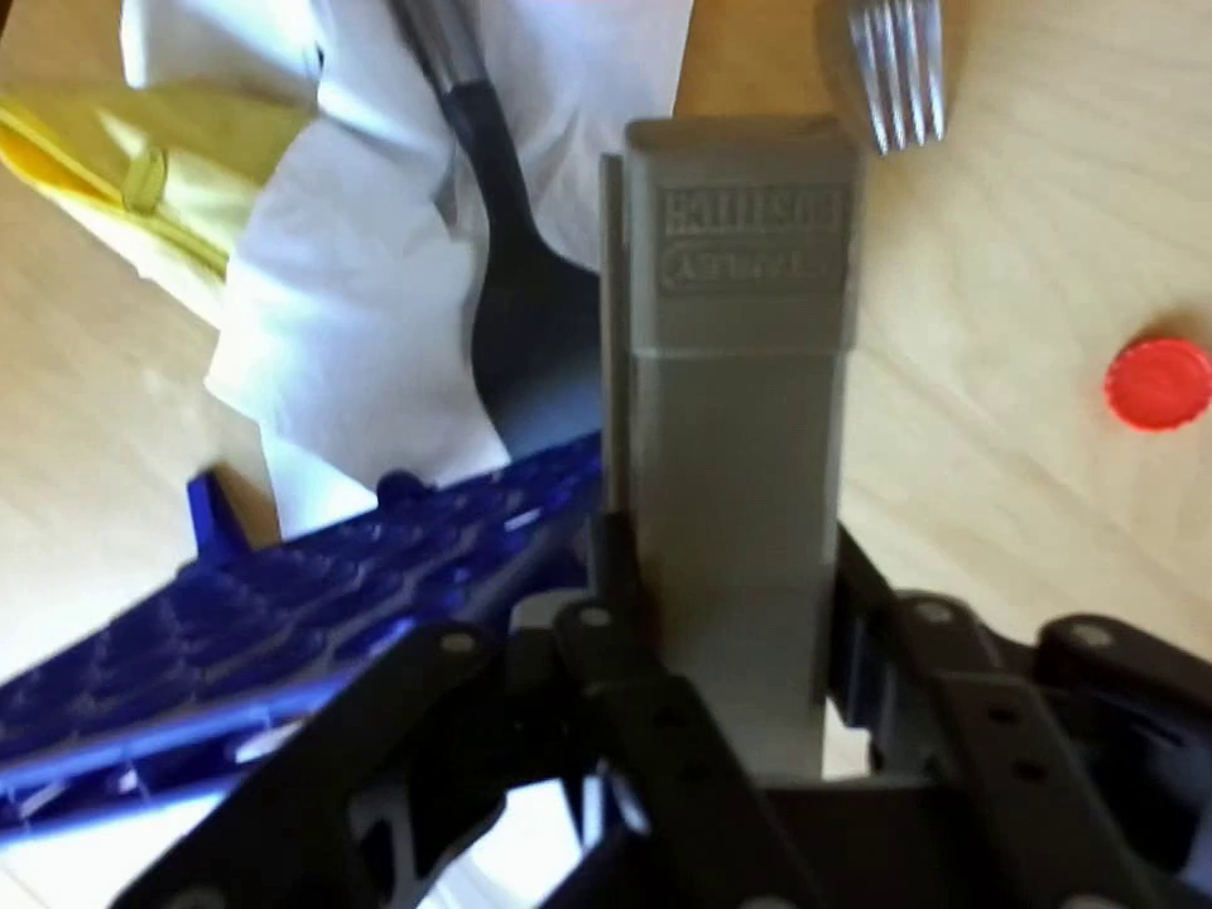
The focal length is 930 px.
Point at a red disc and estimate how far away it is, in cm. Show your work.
Location: (1164, 370)
Opposite edges: (1161, 340), (1161, 431)
Apparent span = 431 − 340 = 91 px
Real span ≈ 3.0 cm
Depth = focal length × real span ÷ apparent span = 930 × 3.0 ÷ 91 = 30.7 cm
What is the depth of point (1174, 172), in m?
0.295
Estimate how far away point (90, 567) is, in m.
0.509
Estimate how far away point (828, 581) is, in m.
0.137
